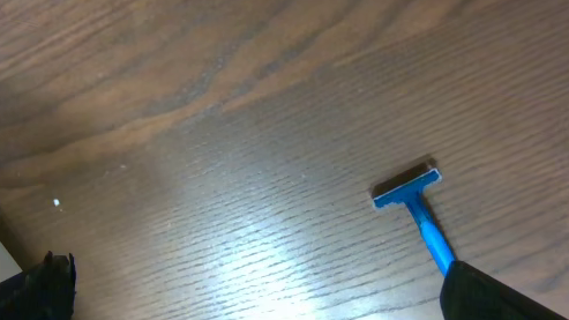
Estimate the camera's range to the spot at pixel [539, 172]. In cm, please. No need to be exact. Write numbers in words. twenty-three centimetres
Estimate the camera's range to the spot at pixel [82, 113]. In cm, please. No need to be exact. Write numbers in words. twenty-four centimetres
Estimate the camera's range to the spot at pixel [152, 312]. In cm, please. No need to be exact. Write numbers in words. twenty-seven centimetres
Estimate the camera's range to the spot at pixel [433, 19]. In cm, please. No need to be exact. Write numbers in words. twenty-two centimetres
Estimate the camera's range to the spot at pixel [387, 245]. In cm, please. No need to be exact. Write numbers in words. twenty-five centimetres
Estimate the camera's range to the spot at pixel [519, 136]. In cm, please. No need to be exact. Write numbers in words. twenty-three centimetres
